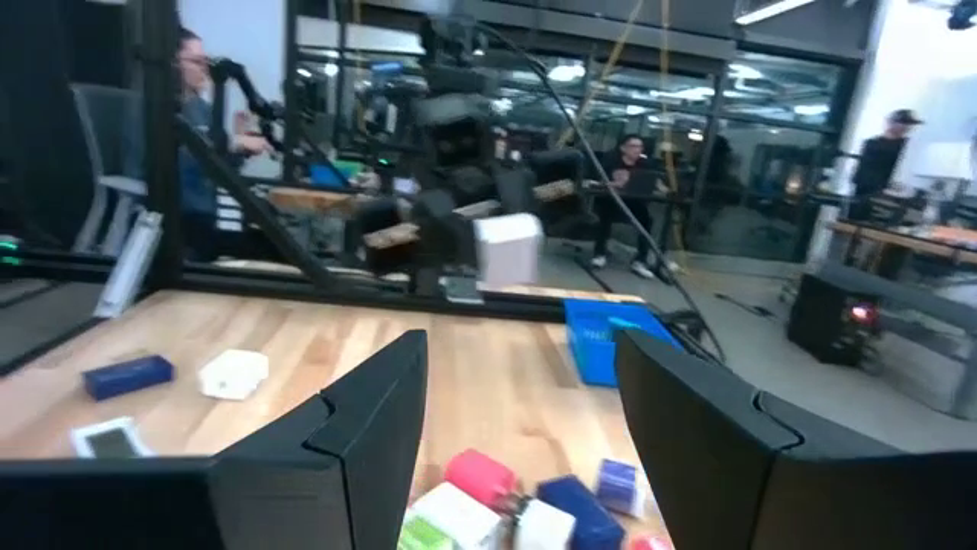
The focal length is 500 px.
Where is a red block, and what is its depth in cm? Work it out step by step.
Pixel: (477, 474)
Endpoints: (451, 458), (508, 494)
Span in the image = √((508 - 451)² + (494 - 458)²) = 67 px
Actual span ≈ 4.6 cm
Depth = focal length · actual span / span in the image = 500 · 4.6 / 67 = 34.3 cm
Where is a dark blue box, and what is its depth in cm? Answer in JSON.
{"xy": [133, 375], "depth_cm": 44.1}
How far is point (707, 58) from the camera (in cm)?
460.6
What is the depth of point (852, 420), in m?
2.32
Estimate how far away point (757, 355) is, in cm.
300.1
